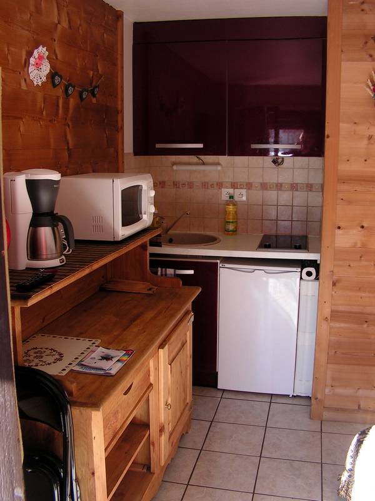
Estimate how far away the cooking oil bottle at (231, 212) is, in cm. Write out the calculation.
Edge pixels: (231, 194), (230, 234)
Real span ≈ 28.2 cm
Span in the image = √((231 − 230)² + (234 − 194)²) = 40 px
Focal length ≈ 520 px
Depth = focal length × real span ÷ span in the image = 520 × 28.2 ÷ 40 = 366.6 cm
